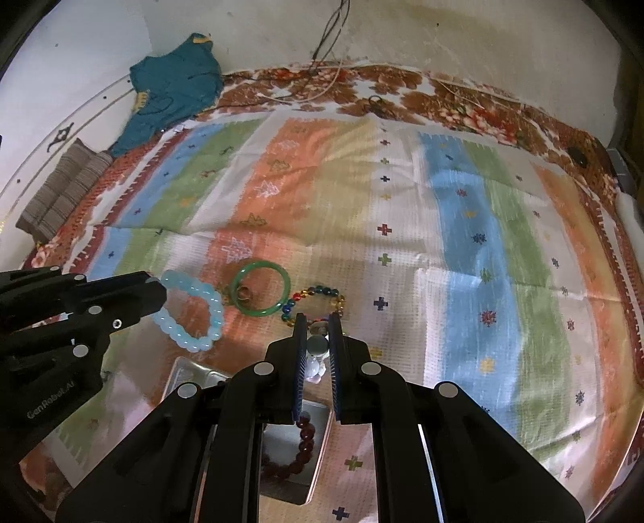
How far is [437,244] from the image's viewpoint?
1.007ft

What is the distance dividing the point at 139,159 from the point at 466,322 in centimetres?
82.6

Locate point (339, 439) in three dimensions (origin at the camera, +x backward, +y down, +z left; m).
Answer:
(-0.190, 0.166, -0.017)

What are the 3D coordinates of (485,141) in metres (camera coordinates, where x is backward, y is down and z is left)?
(-0.478, -0.313, -0.423)

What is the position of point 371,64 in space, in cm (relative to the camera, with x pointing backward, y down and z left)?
(-63.8, -68.5, -17.3)

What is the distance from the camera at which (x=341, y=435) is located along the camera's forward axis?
0.193 metres

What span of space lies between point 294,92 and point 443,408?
0.806 meters

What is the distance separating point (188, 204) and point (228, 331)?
0.818 ft

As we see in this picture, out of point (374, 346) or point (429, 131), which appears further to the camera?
point (429, 131)

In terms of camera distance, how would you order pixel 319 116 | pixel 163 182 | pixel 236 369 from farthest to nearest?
1. pixel 319 116
2. pixel 163 182
3. pixel 236 369

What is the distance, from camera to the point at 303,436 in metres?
0.193

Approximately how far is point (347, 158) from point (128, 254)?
0.426 meters

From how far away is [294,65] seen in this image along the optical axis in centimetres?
70.5

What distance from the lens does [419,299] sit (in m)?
0.260

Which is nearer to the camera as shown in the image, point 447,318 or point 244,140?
point 447,318

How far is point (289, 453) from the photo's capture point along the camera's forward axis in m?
0.185

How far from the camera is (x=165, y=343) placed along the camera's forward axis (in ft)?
0.797

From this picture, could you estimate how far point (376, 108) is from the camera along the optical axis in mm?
557

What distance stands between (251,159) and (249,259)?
233mm

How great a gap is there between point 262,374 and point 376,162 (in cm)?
42.0

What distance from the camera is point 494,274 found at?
0.271 meters

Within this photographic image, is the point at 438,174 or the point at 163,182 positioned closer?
the point at 438,174

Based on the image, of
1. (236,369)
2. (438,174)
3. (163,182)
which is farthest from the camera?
(163,182)
